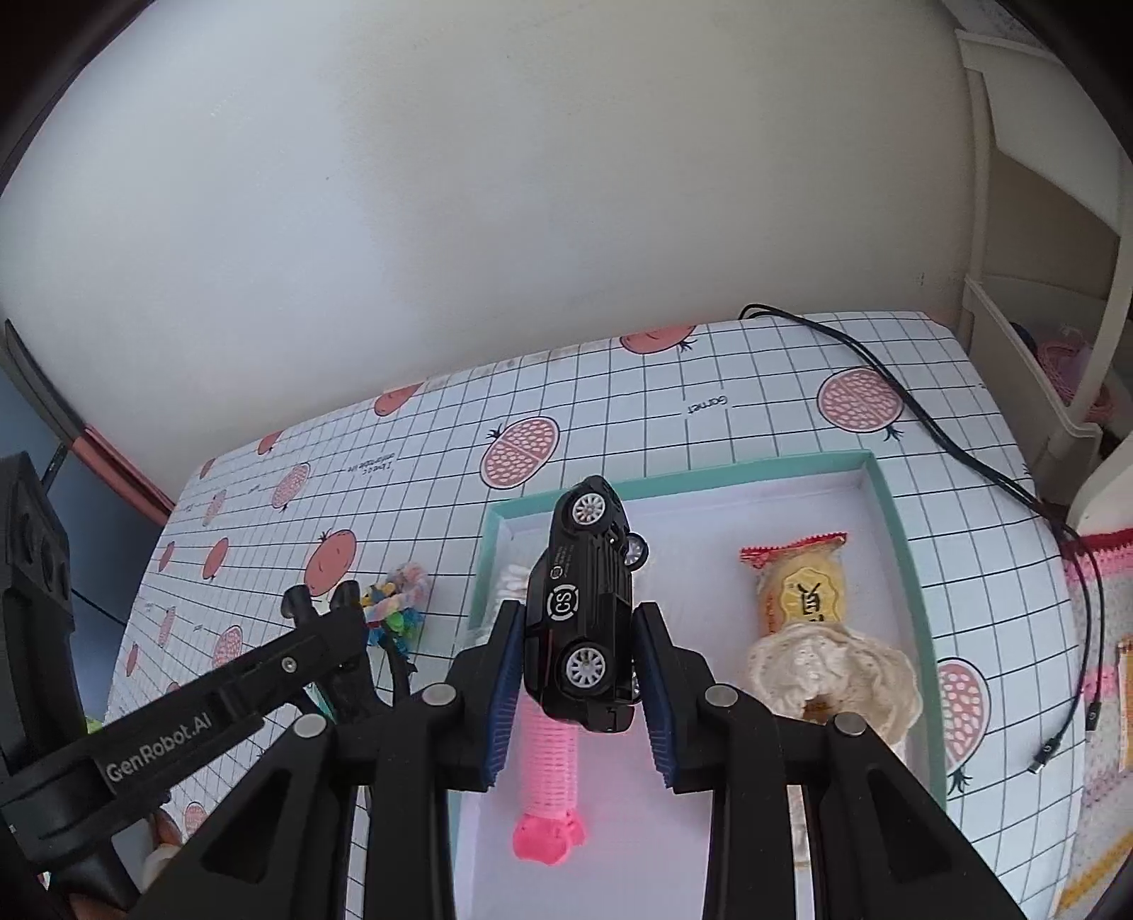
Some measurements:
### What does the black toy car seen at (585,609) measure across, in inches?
Somewhere near 1.1 inches.

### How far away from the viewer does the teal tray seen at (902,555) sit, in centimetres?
Around 16.9 centimetres.

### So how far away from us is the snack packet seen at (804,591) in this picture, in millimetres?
Depth: 176 millimetres.

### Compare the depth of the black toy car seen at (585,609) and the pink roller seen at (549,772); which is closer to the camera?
The black toy car is nearer the lens.

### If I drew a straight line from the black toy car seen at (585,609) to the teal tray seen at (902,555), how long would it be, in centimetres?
Best guess: 17.1 centimetres.

